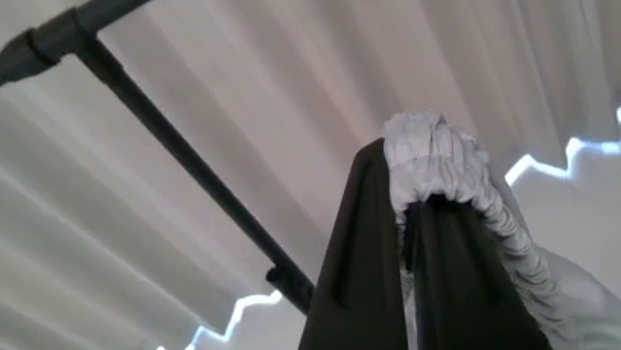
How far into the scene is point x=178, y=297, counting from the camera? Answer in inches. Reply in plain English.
From the viewpoint of this photo, point x=178, y=297 is 62.5 in away.

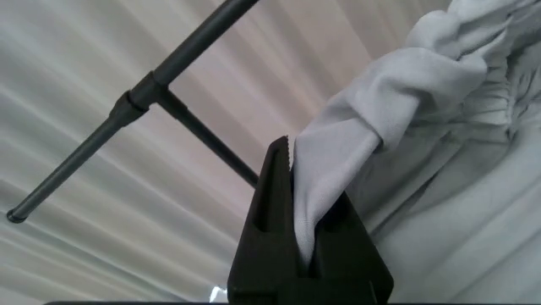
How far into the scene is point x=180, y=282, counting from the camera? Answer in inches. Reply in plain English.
From the viewpoint of this photo, point x=180, y=282 is 61.6 in away.

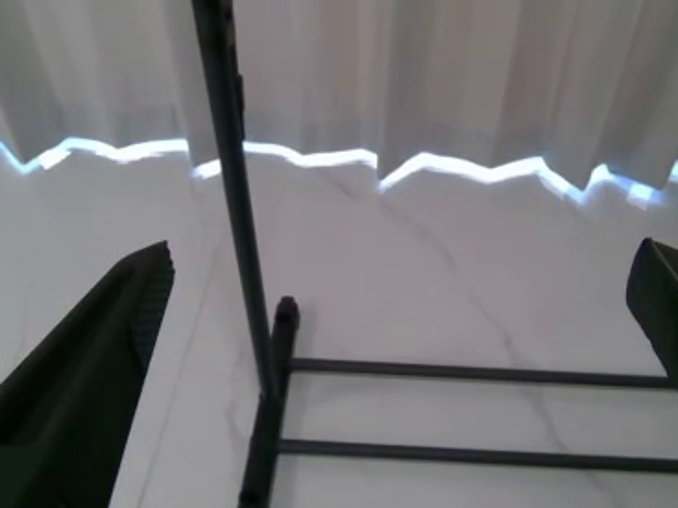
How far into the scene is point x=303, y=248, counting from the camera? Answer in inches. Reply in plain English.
From the viewpoint of this photo, point x=303, y=248 is 45.7 in away.

